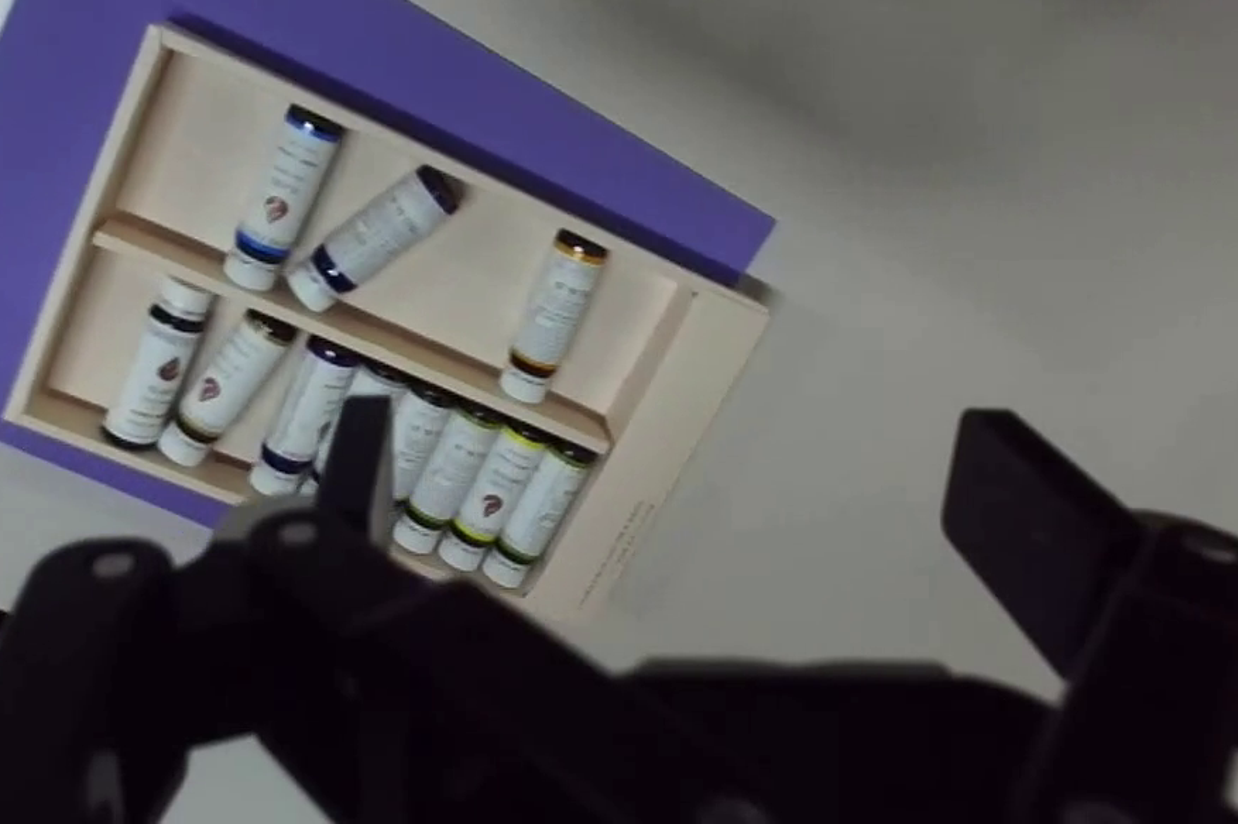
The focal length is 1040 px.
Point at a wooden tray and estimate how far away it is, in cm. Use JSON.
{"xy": [668, 332], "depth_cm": 47.4}
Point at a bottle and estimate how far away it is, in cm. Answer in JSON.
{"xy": [398, 219], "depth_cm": 43.3}
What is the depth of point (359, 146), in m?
0.438
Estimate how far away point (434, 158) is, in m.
0.424
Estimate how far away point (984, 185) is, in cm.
48.6
